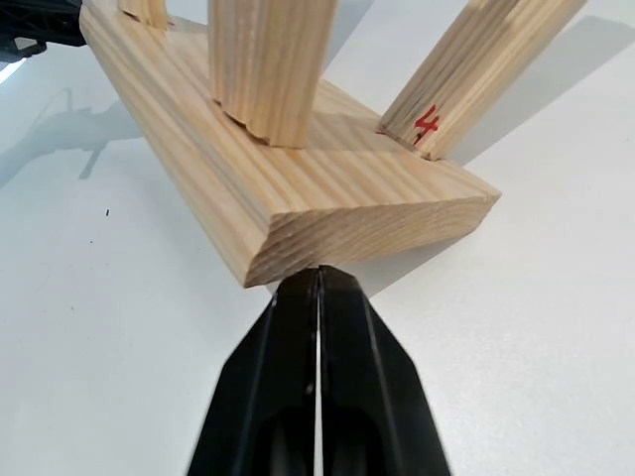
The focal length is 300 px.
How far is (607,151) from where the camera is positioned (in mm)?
163

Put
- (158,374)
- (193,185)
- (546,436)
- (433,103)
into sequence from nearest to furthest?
(193,185) < (546,436) < (433,103) < (158,374)

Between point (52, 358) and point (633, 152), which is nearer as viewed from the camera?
point (633, 152)

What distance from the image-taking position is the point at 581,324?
0.134 meters

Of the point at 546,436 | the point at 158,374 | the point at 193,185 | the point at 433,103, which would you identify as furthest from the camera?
the point at 158,374

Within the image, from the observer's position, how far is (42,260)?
25.8 centimetres

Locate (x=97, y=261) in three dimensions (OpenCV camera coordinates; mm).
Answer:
(-172, 5, 237)

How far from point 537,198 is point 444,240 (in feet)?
0.173

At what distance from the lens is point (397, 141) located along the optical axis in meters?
0.163

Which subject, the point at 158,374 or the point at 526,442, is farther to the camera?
the point at 158,374

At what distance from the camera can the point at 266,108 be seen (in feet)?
0.284

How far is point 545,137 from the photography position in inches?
6.92

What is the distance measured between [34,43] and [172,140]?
0.700 ft

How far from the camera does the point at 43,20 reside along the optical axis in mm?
188

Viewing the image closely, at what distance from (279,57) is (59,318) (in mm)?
252

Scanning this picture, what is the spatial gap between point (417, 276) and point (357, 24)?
0.824 ft

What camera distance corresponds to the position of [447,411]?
0.441ft

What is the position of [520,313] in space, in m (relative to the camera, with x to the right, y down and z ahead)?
(0.096, 0.028, 0.143)

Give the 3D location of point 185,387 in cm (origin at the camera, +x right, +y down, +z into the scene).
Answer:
(-7.4, 7.4, 16.9)

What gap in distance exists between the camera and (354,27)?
277 millimetres

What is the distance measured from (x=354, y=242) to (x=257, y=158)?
0.040 m

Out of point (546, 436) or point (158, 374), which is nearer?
point (546, 436)

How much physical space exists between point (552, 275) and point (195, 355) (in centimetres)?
19.3
